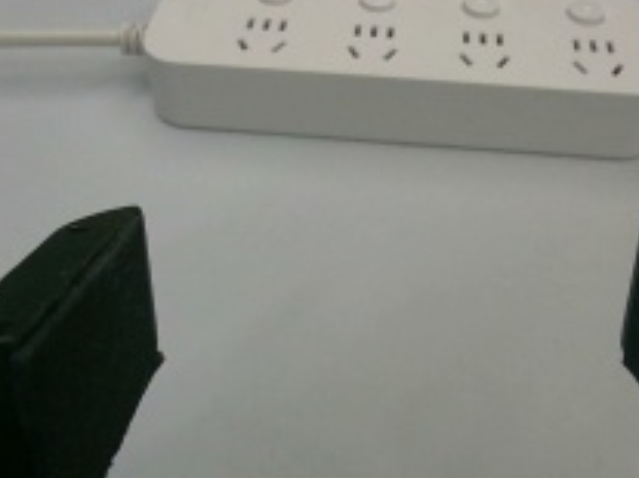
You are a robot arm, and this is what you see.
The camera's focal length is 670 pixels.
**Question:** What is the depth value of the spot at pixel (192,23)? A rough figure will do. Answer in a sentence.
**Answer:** The photo places the spot at pixel (192,23) at a depth of 27 cm.

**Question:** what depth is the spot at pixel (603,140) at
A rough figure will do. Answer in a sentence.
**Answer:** The camera sees the spot at pixel (603,140) at a depth of 26 cm.

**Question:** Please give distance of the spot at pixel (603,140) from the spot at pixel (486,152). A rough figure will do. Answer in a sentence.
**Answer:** The segment joining the spot at pixel (603,140) and the spot at pixel (486,152) has a length of 4 cm.

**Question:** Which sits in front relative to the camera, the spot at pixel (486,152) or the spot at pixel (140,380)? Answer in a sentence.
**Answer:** In this photo, of the spot at pixel (486,152) and the spot at pixel (140,380), the one closer to the camera is the spot at pixel (140,380).

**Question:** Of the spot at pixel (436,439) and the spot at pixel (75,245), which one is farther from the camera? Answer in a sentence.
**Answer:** Of the two, the spot at pixel (75,245) and the spot at pixel (436,439), the farther is the spot at pixel (436,439).

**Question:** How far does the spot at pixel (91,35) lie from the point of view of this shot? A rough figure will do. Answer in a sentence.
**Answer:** In this image, the depth of the spot at pixel (91,35) is roughly 29 cm.

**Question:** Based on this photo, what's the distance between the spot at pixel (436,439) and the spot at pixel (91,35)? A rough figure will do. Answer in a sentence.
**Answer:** Measured point to point, the spot at pixel (436,439) and the spot at pixel (91,35) are 22 cm apart.

